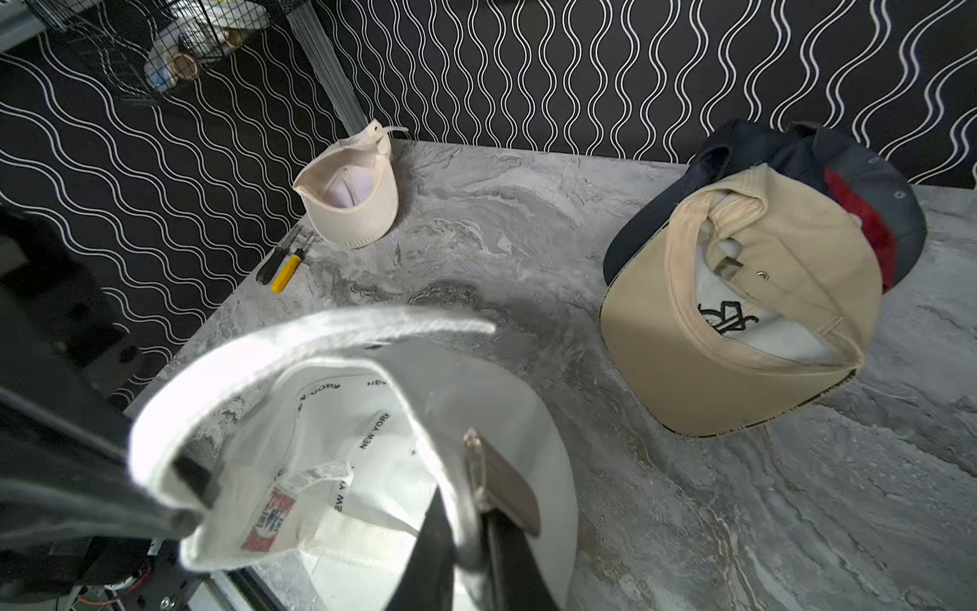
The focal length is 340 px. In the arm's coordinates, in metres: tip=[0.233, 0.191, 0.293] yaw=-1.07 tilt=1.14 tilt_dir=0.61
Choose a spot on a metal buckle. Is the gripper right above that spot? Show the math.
Metal buckle: at (496, 483)
Spot straight below the gripper: (475, 493)
Error right in the image ~ 0.009 m
Error up in the image ~ -0.002 m
Image right, in the arm's axes = (cos(yaw), sin(yaw)) = (cos(-1.07), sin(-1.07)) = (0.480, -0.877)
Image up, in the arm's axes = (-sin(yaw), cos(yaw)) = (0.877, 0.480)
Move = error right * image right + error up * image up = 0.009 * (0.480, -0.877) + (-0.002) * (0.877, 0.480) = (0.003, -0.009) m
New position = tip + move = (0.233, 0.191) + (0.003, -0.009) = (0.236, 0.182) m
Length of the move = sqrt(0.003**2 + (-0.009)**2) = 0.009 m
Lined up (within 0.02 m)? 0.009 < 0.02, so yes
